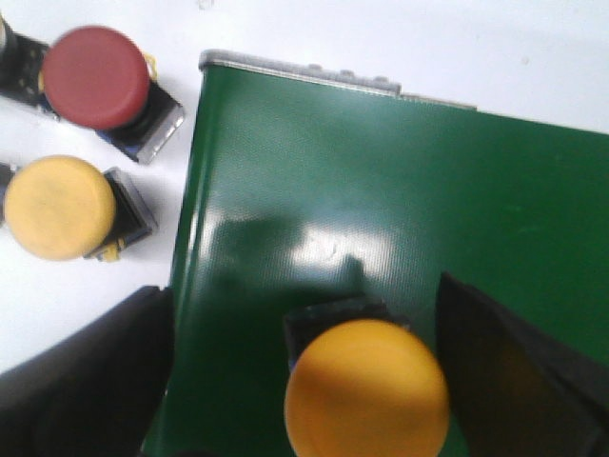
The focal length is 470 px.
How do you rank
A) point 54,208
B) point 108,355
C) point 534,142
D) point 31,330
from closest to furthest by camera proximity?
point 108,355 → point 54,208 → point 534,142 → point 31,330

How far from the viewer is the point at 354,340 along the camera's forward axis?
10.4 cm

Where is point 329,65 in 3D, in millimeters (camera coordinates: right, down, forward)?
(13, -78, 256)

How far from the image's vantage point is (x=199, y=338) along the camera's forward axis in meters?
0.18

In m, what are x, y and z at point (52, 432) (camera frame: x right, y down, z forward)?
(-0.036, 0.032, 0.067)

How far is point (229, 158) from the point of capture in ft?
0.60

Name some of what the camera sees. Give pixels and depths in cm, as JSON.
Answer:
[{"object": "yellow button", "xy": [366, 389], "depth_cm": 10.0}]

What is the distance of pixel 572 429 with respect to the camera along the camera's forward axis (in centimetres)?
6.7

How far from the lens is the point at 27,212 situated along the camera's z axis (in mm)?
171

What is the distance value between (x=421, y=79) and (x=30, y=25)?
0.690 ft

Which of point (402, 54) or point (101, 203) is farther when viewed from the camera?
point (402, 54)

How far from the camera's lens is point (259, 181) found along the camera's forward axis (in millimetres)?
183

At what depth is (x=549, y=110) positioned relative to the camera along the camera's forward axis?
0.869 feet

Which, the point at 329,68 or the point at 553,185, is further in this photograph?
the point at 329,68

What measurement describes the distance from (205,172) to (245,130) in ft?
0.07

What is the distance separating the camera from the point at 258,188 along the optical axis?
0.18 m

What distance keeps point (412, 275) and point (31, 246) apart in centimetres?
14.4

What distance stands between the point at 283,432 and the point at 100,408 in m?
0.11
